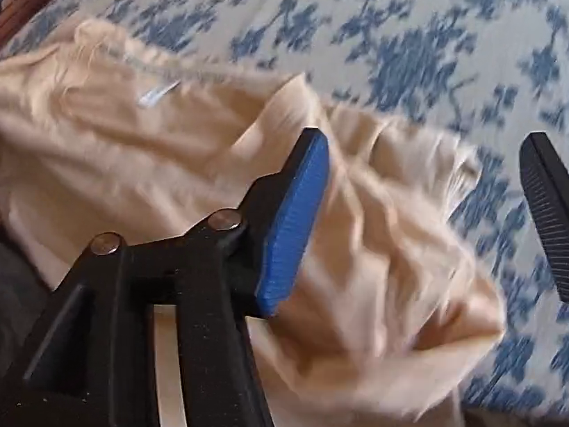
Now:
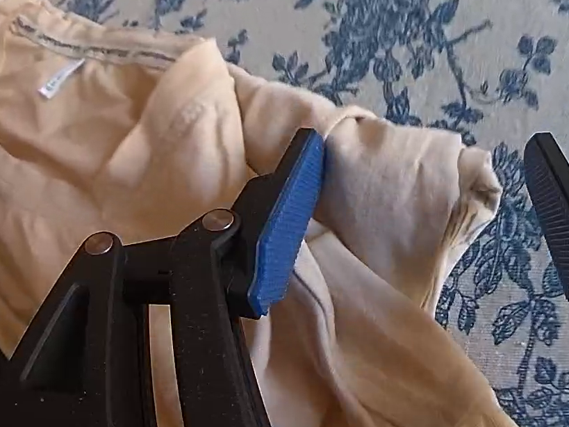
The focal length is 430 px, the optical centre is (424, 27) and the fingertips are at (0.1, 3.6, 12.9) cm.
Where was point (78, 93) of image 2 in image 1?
[174, 104]
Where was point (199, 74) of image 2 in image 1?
[299, 95]
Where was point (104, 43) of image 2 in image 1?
[196, 71]
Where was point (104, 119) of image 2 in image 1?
[214, 122]
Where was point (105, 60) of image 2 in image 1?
[201, 84]
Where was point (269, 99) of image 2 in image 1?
[343, 113]
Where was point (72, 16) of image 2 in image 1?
[154, 48]
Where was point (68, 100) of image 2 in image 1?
[164, 109]
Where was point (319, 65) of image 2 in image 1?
[366, 97]
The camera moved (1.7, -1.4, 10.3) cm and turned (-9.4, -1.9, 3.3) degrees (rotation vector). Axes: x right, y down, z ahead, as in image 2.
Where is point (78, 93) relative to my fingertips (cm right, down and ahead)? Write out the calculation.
Match in image 1: (174, 104)
Lens distortion: too large to triangulate
Depth by eye: about 16.3 cm
Right of the camera: about -17.5 cm
Down from the camera: about 3.3 cm
From the fingertips = (right, down, depth) - fingertips = (-17.5, 3.3, 16.3) - (0.1, 3.6, 12.9) = (-17.6, -0.3, 3.4) cm
Would the fingertips close on that exact spot? no
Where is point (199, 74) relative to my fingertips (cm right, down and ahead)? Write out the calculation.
Match in image 1: (299, 95)
Lens distortion: too large to triangulate
Depth by eye: about 13.5 cm
Right of the camera: about -7.9 cm
Down from the camera: about 1.6 cm
From the fingertips = (right, down, depth) - fingertips = (-7.9, 1.6, 13.5) - (0.1, 3.6, 12.9) = (-8.0, -2.0, 0.6) cm
Would the fingertips close on that exact spot? no
